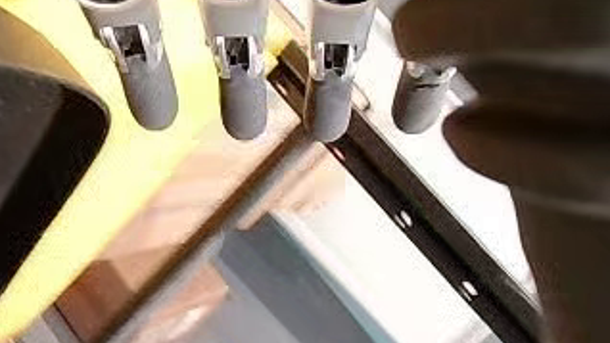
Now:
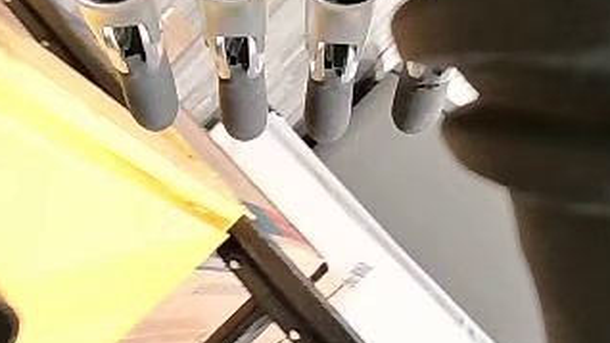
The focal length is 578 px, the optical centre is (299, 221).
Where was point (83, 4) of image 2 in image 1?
on the gripper
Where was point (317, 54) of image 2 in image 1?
on the gripper
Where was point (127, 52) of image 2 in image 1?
on the gripper
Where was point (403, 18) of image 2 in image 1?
on the gripper
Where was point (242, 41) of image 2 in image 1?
on the gripper
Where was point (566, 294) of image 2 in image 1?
on the gripper
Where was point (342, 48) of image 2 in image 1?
on the gripper
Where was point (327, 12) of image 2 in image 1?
on the gripper
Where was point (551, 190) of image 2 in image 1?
on the gripper
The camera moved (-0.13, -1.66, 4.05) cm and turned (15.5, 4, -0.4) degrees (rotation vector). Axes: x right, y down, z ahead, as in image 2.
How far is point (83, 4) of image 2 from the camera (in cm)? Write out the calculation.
Match in image 1: it moves with the camera, so can't triangulate
Estimated depth ≈ 12.8 cm
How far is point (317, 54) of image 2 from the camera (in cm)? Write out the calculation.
Match in image 1: it moves with the camera, so can't triangulate
Estimated depth ≈ 16.6 cm
